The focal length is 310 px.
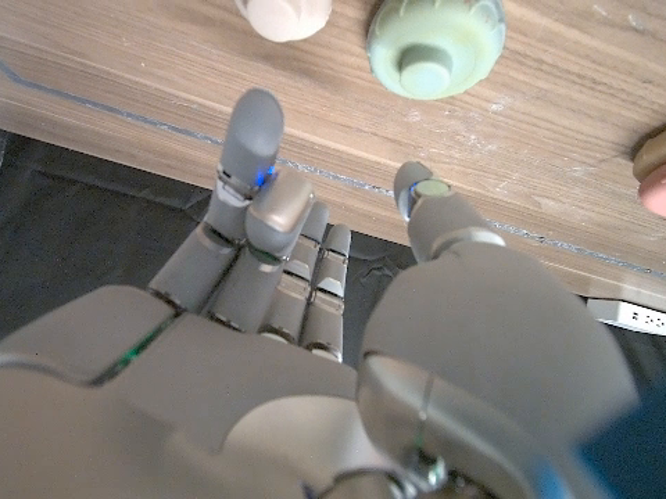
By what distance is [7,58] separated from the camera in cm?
27.4

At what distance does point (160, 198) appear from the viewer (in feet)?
1.857

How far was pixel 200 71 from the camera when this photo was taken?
238mm

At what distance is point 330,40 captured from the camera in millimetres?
186

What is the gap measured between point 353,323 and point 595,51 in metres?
0.537

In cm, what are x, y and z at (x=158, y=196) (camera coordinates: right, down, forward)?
(-33.4, -9.4, 56.5)

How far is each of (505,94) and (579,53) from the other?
39 mm

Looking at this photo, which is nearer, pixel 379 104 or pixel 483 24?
pixel 483 24

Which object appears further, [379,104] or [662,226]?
[662,226]

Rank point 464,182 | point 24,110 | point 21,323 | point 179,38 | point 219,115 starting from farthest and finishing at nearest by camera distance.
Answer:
point 21,323 → point 24,110 → point 464,182 → point 219,115 → point 179,38

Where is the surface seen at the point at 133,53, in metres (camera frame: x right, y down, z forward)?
(-0.155, -0.141, 0.231)

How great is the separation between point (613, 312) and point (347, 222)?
0.629 m

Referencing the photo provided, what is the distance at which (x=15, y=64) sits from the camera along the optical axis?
0.920 feet

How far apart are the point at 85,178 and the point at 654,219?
80.0 centimetres

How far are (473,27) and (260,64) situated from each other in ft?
0.450

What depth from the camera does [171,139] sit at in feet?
1.250

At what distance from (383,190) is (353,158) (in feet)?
0.275

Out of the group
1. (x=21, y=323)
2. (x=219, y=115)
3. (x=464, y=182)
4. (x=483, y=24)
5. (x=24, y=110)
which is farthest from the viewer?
(x=21, y=323)

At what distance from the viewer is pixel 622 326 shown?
0.784 m

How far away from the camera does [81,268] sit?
0.529 meters

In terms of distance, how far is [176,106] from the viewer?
297 millimetres

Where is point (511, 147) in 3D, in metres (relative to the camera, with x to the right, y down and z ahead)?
(0.135, -0.072, 0.257)

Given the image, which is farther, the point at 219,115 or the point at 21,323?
the point at 21,323
